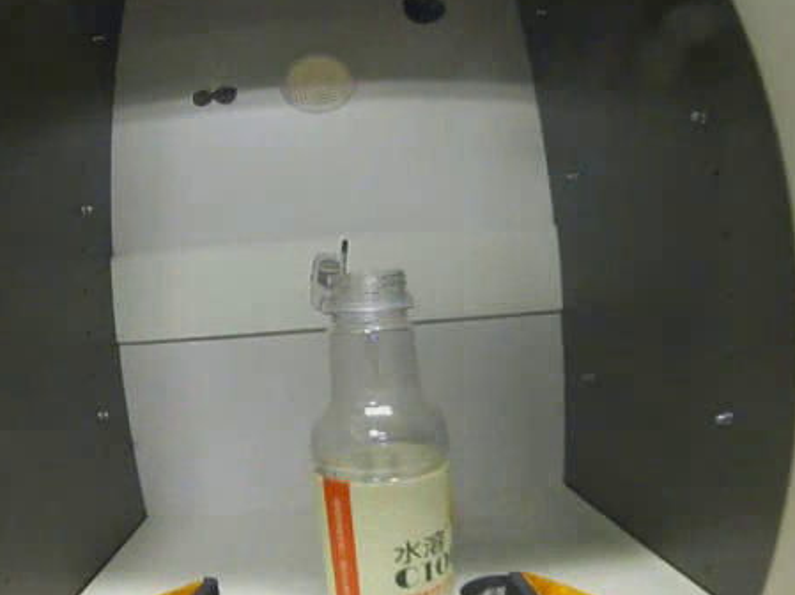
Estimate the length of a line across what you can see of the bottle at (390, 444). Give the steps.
Real size ≈ 5.9 cm
Endpoints: (312, 450), (446, 440)
Apparent size = √((446 − 312)² + (450 − 440)²) = 134 px
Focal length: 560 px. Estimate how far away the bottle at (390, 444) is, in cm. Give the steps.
Depth = focal length × real size / apparent size = 560 × 5.9 / 134 = 24.7 cm
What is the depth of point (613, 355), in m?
0.351
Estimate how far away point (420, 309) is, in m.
0.418
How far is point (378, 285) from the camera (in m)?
0.252
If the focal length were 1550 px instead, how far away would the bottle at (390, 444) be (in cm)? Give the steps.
Depth = focal length × real size / apparent size = 1550 × 5.9 / 134 = 68.2 cm
